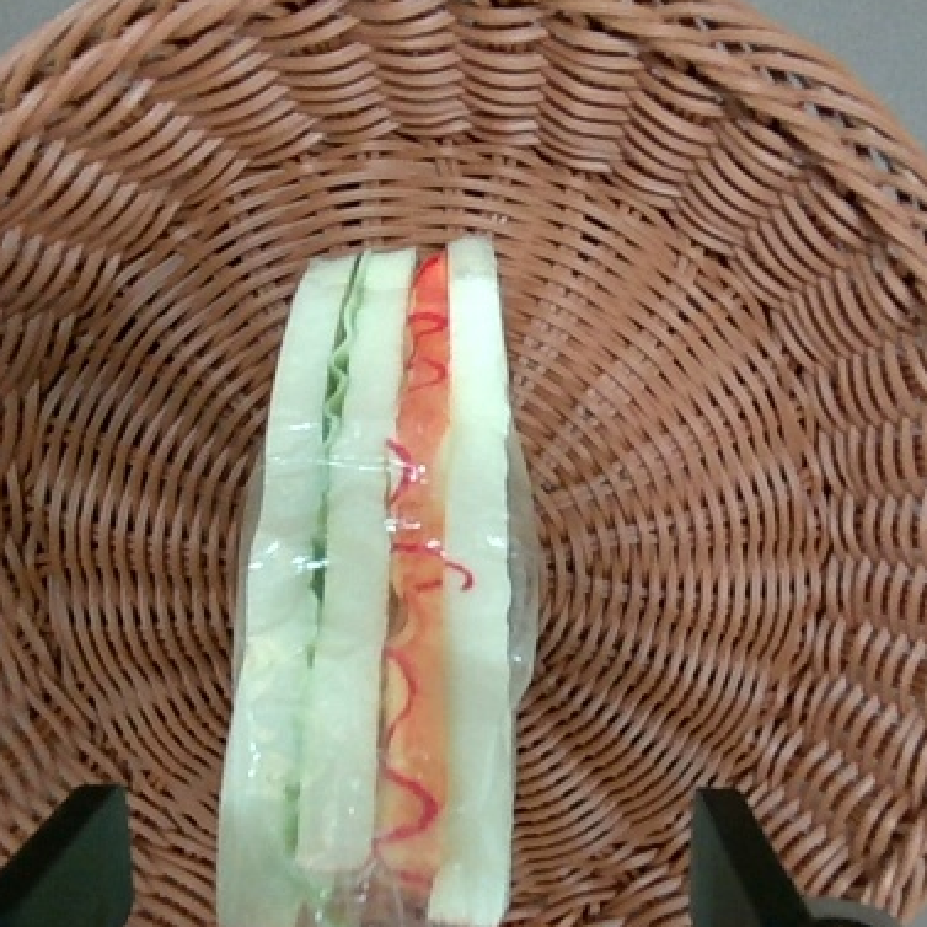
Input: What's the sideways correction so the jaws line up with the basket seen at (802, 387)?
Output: Something like 0.096 meters to the right.
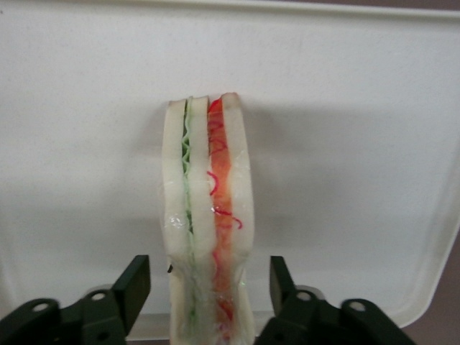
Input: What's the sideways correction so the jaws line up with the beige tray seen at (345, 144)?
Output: Something like 0.096 meters to the right.
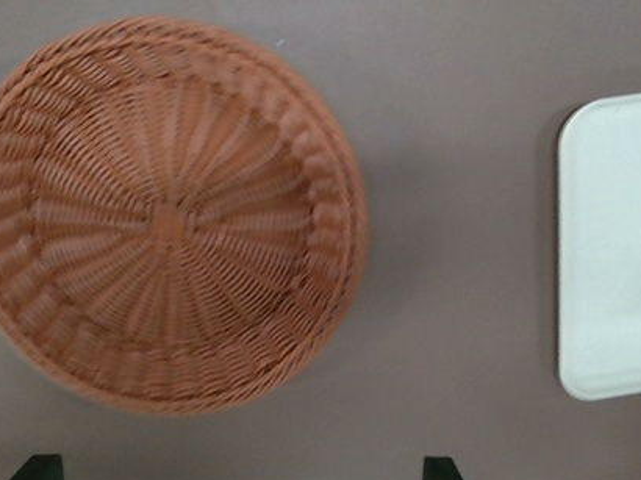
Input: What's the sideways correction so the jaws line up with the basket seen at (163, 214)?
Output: Something like 0.088 meters to the left.
